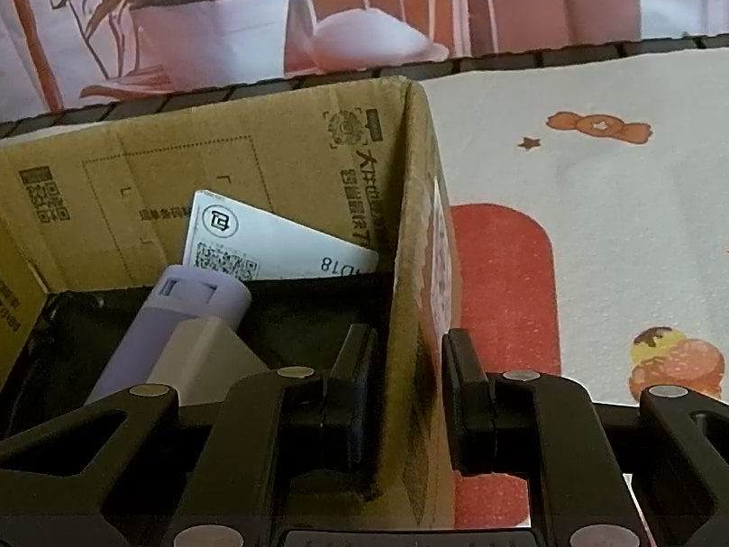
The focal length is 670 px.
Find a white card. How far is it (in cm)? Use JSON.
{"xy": [232, 238], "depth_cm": 26.6}
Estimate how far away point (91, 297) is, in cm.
28.8
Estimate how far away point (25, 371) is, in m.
0.258
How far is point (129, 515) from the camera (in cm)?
6.2
